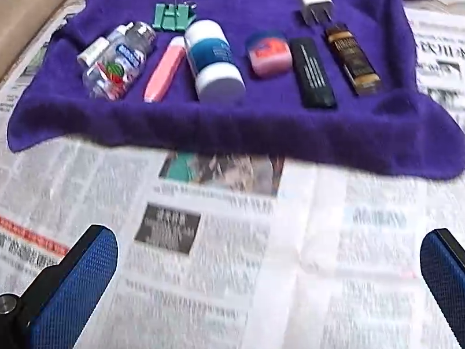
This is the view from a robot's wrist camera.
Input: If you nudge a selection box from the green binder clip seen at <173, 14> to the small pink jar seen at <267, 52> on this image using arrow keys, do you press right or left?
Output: Right
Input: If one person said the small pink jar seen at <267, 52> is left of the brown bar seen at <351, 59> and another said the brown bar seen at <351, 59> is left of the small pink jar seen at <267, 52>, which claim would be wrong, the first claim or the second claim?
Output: The second claim
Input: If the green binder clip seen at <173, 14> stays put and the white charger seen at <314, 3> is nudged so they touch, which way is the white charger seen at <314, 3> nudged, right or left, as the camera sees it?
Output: Left
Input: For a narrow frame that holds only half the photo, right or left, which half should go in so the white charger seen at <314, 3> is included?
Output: Right
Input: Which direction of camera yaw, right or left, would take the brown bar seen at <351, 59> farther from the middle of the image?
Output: Left
